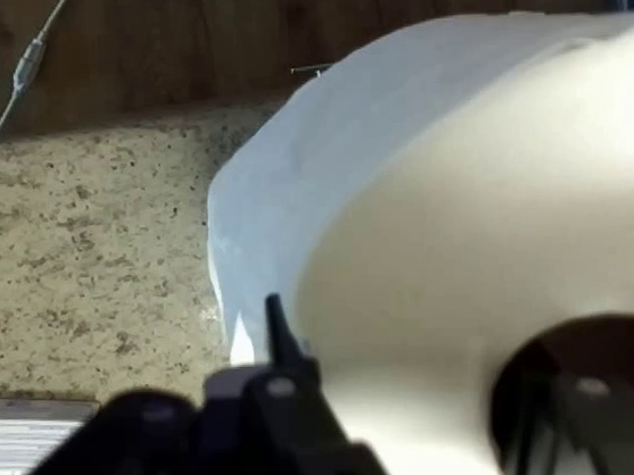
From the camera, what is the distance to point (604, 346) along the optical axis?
0.15m

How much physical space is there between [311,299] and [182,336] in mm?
391

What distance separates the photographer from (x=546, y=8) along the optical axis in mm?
1381

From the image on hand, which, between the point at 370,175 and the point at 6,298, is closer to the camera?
the point at 370,175

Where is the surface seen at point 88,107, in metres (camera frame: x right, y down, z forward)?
(-0.374, -0.214, 1.339)

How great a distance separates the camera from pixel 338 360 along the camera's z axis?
14.5cm

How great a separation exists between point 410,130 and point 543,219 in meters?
0.03

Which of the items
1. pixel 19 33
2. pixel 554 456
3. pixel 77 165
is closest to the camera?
pixel 554 456

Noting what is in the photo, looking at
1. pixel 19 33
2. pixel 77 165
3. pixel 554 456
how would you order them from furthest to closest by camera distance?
pixel 19 33, pixel 77 165, pixel 554 456

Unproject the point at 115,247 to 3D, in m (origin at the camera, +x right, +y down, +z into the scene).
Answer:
(-0.124, 0.006, 0.503)

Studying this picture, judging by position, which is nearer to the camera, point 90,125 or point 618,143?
point 618,143

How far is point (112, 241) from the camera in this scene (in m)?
0.50

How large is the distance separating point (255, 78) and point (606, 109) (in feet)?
4.10

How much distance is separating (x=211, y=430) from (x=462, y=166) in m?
0.06

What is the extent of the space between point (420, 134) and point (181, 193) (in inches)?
14.89

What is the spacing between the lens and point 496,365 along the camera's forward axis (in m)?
0.15

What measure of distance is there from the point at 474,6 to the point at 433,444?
51.25 inches

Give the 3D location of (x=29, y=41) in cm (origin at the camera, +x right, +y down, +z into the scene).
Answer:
(-46.2, -31.6, 130.8)

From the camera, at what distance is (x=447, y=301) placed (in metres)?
0.14

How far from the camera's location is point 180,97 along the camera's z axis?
4.426ft

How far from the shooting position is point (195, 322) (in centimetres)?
51.9

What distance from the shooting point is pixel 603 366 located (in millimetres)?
147

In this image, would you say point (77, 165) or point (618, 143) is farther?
point (77, 165)
